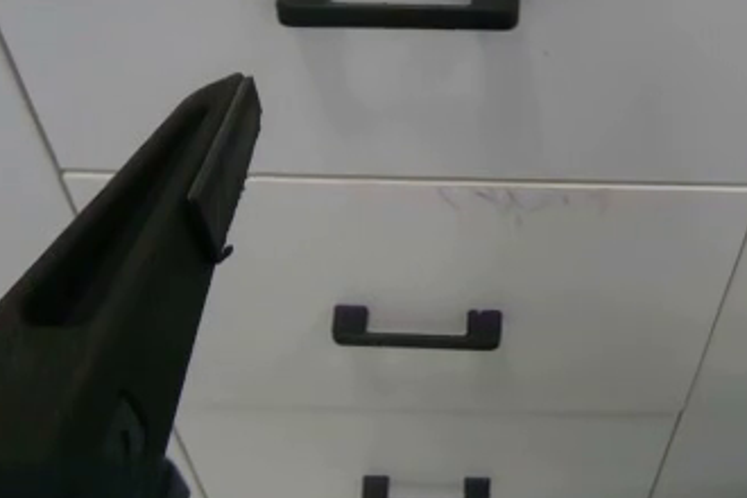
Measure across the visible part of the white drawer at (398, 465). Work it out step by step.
Real size ≈ 35.5 cm
Edges: (192, 461), (654, 470)
Size in the image = sqrt((654 - 192)^2 + (470 - 461)^2) = 462 px
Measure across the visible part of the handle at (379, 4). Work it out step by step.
Real size ≈ 9.8 cm
Edges: (277, 3), (517, 7)
Size in the image = sqrt((517 - 277)^2 + (7 - 3)^2) = 240 px
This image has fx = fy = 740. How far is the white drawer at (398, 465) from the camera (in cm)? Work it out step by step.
Distance from the camera = focal length * real size / size in the image = 740 * 35.5 / 462 = 56.9 cm
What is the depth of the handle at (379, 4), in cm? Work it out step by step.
Distance from the camera = focal length * real size / size in the image = 740 * 9.8 / 240 = 30.2 cm
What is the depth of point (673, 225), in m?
0.40
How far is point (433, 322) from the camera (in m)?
0.46
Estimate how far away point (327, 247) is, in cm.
41.5
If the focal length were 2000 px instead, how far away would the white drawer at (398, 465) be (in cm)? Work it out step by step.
Distance from the camera = focal length * real size / size in the image = 2000 * 35.5 / 462 = 153.7 cm
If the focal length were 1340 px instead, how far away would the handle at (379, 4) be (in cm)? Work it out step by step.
Distance from the camera = focal length * real size / size in the image = 1340 * 9.8 / 240 = 54.7 cm
